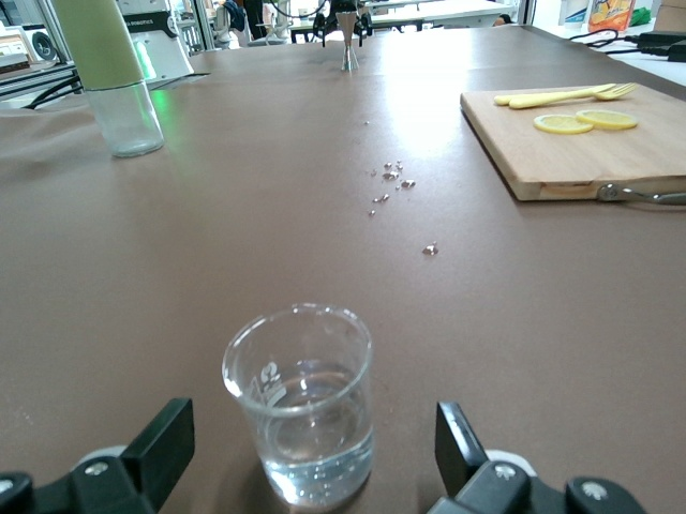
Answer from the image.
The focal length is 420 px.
Distance of the surface at (x=101, y=329) from the lens? Report lengths in centimeters.

24.8

What depth would a depth sensor at the camera report for the surface at (x=93, y=343)? Report lengths in centimeters.

23.8

I need to know: is the surface at (x=561, y=377) nearer the camera than the surface at (x=144, y=277) is? True or false?

True

Distance from the surface at (x=144, y=277) to the surface at (x=564, y=119)? Report lengths in centimeters.

44.1

Say the depth of the surface at (x=83, y=290). Report lengths in centimeters.

28.5

Give me the direct distance from the surface at (x=101, y=329) to the surface at (x=83, y=290). Report lengths in centimeters.

5.5

How far does the surface at (x=564, y=119) lie from the point of view of this shot? Report lengths in centimeters.

44.6

